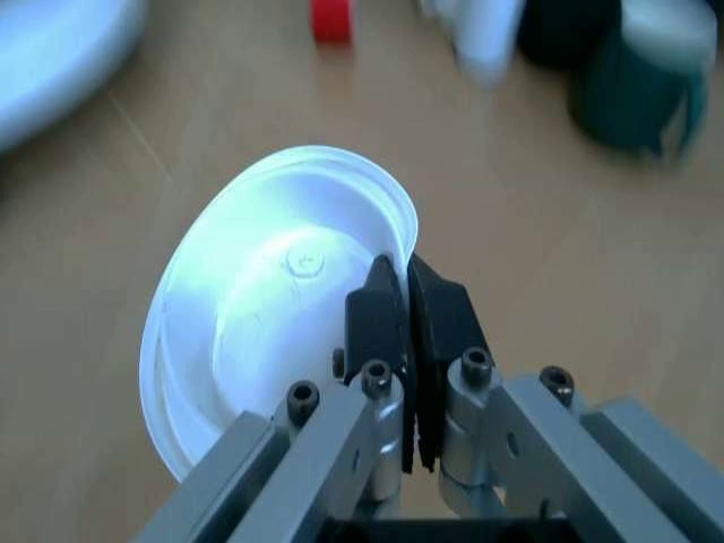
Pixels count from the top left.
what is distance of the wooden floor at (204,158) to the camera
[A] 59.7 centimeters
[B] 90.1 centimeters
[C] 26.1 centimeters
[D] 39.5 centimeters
[D]
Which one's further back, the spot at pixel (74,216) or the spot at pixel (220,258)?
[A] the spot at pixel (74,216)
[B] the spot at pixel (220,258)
[A]
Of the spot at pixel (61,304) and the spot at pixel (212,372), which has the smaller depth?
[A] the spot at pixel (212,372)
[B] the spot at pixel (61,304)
[A]
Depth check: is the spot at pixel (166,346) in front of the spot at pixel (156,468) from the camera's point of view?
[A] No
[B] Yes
[B]
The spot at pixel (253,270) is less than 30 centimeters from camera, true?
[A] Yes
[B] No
[A]
